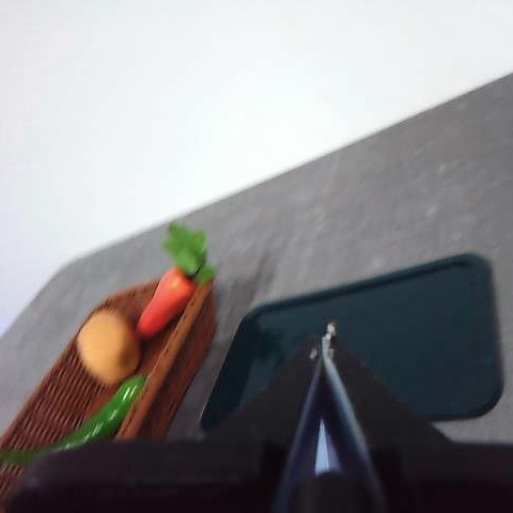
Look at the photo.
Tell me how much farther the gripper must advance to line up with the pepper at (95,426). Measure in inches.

10.7

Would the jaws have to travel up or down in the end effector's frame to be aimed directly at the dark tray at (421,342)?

down

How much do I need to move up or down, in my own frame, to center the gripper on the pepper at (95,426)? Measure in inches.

down by 9.9

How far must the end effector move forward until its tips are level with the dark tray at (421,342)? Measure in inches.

9.2

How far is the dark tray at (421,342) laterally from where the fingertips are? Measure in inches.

right by 3.1

